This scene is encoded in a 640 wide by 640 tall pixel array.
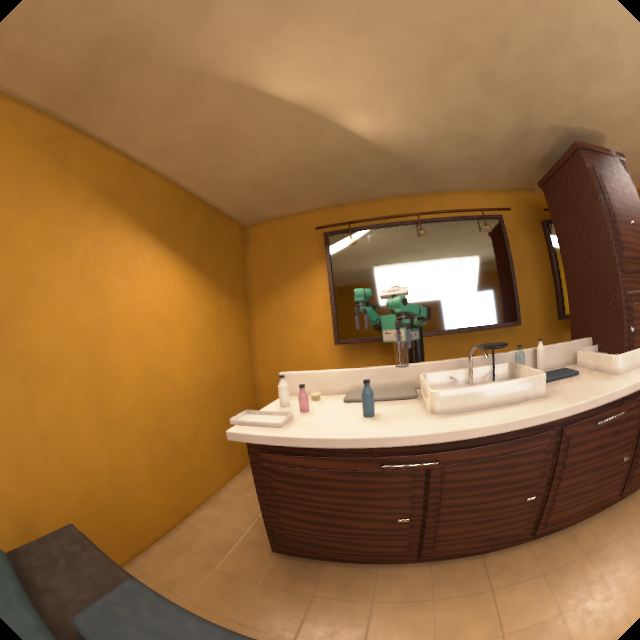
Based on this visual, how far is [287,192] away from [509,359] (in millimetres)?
2325

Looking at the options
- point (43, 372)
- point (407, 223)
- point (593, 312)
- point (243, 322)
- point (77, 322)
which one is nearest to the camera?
point (43, 372)

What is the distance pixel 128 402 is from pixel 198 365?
2.474 ft

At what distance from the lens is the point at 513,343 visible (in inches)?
84.86

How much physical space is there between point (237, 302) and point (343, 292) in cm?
111.3

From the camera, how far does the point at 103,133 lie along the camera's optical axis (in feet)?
3.094

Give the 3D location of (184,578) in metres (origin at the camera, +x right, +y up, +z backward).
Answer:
(-0.770, -1.468, -0.826)

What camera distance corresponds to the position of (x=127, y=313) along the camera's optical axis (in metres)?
1.344

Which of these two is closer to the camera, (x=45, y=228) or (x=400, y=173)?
(x=45, y=228)

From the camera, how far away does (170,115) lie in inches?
41.02

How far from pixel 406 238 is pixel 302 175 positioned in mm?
1122

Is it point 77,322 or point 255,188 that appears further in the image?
point 255,188

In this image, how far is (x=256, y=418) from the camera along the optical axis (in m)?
1.338

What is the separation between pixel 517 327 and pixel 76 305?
11.506 ft

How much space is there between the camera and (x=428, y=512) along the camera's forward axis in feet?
3.067

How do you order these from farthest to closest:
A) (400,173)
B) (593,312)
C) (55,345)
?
(400,173), (593,312), (55,345)

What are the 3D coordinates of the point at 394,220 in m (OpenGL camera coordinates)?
(0.762, 1.018, -2.491)

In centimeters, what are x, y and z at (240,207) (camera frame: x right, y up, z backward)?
(-81.6, 115.5, -245.2)

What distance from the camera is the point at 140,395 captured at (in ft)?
4.472

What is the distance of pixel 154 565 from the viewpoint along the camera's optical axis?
2.825 feet

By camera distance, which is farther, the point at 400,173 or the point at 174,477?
the point at 400,173

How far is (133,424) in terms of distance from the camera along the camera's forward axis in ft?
4.125

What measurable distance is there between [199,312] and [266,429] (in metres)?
1.317
